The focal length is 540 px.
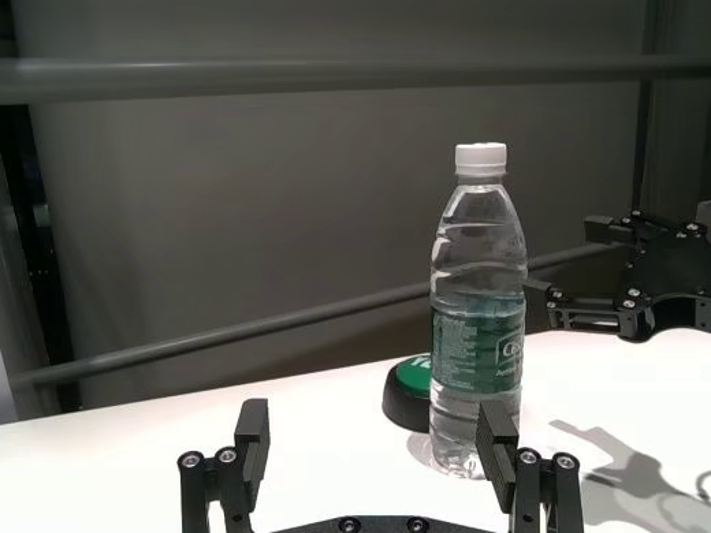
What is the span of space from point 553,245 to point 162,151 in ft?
2.851

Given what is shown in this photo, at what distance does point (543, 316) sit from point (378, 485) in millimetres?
161

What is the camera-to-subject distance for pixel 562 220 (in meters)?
1.233

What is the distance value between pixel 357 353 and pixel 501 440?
93.2cm

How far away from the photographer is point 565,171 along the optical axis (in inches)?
47.44

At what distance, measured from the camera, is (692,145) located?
1.389m

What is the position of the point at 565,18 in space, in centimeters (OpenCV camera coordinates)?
(43.8, -51.9, 112.2)

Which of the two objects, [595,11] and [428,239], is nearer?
[428,239]

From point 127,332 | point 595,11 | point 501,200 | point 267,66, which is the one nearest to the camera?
point 501,200

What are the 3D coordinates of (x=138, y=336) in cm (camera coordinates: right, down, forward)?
(-35.5, 11.5, 86.8)

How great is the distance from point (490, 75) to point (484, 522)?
674mm

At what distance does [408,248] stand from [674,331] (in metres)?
0.543

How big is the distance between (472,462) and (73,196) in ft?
2.272

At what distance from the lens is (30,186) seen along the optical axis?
2.543ft

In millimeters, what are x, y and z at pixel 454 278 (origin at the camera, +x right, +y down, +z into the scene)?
(62, 7, 336)

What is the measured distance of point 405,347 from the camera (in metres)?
1.119

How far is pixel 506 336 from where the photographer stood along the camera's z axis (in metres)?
0.340

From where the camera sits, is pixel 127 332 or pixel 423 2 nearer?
pixel 127 332

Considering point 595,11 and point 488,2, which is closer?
point 488,2

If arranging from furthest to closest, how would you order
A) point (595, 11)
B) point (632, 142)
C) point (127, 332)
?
point (632, 142) > point (595, 11) > point (127, 332)

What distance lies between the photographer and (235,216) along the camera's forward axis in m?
0.895

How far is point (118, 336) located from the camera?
2.800 feet

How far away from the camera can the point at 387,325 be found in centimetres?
108.8
